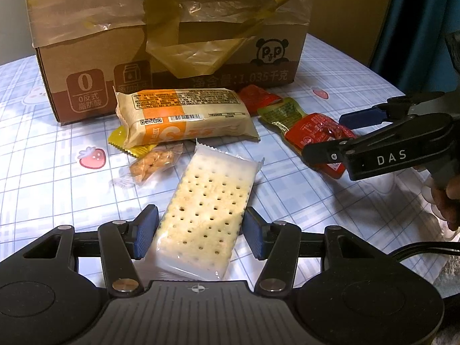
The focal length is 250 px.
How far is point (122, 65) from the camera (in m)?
0.209
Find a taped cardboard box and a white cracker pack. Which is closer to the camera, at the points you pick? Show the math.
Taped cardboard box: at (170, 26), depth ≈ 19.4 cm
White cracker pack: at (207, 214), depth ≈ 14.3 cm
Compare the depths: 14.3 < 19.4
Answer: white cracker pack
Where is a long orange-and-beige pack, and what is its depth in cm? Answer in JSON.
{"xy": [184, 117], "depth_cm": 19.1}
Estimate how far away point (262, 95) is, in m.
0.265
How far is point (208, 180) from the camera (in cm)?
16.1
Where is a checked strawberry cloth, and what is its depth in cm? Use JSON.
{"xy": [3, 160], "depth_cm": 18.7}
